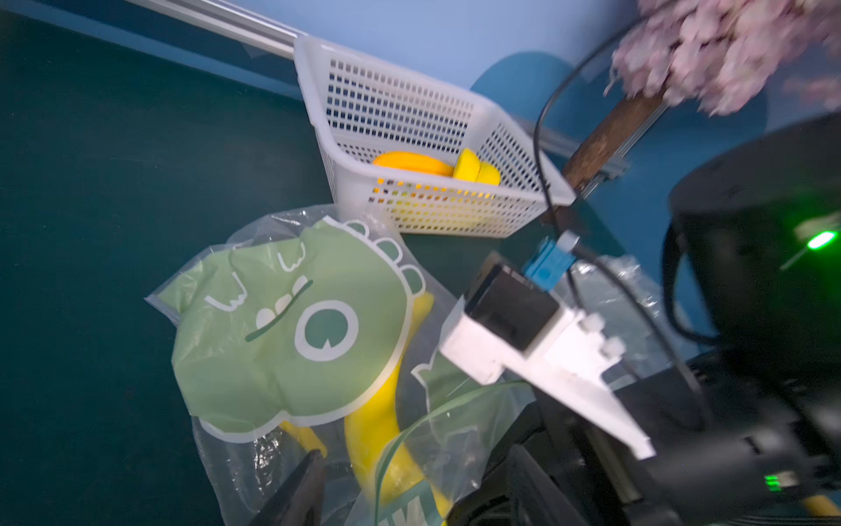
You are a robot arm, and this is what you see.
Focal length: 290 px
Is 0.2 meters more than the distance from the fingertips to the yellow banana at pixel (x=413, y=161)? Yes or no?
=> no
